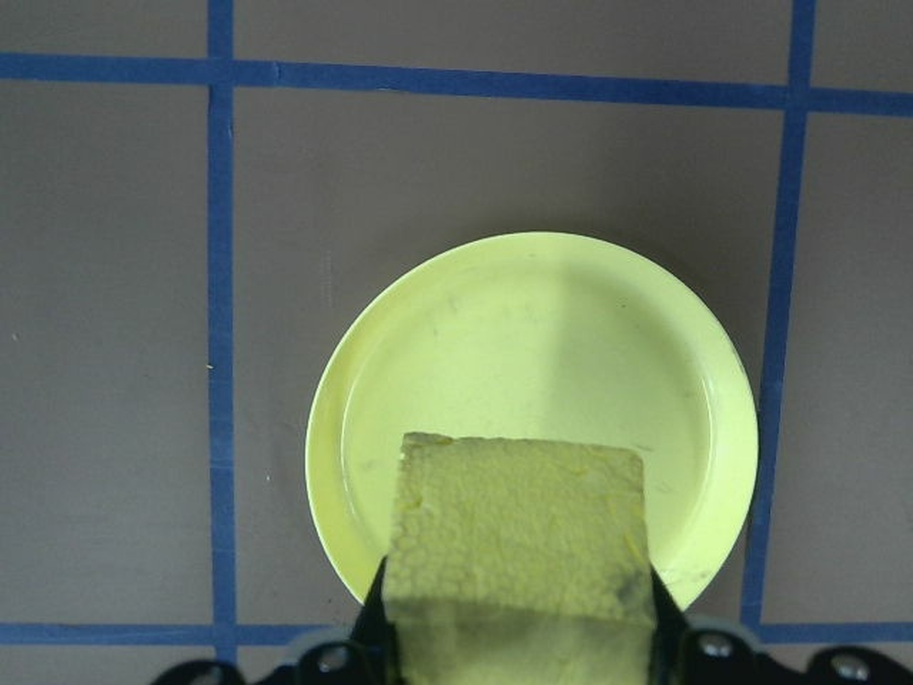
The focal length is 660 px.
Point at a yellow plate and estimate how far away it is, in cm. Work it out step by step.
Location: (559, 336)
Edge pixels: (312, 414), (755, 421)
Size in the image = sqrt((755 - 312)**2 + (421 - 414)**2) = 443 px
True size ~ 18.2 cm
Distance = focal length * true size / size in the image = 660 * 18.2 / 443 = 27.1 cm
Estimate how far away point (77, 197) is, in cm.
26.1
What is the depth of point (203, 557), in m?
0.284
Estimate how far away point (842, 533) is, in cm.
29.8
